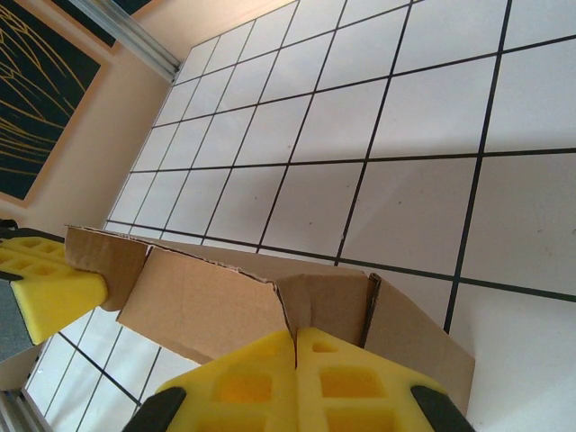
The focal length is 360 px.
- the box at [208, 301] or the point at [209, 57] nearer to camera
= box at [208, 301]
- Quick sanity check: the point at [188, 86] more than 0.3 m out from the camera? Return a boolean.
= True
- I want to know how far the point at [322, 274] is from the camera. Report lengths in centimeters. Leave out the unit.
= 10.2
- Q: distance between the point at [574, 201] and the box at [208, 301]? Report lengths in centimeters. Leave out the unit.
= 23.2
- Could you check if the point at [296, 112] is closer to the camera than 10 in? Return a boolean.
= False
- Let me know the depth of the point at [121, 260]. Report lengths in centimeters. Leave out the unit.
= 19.5
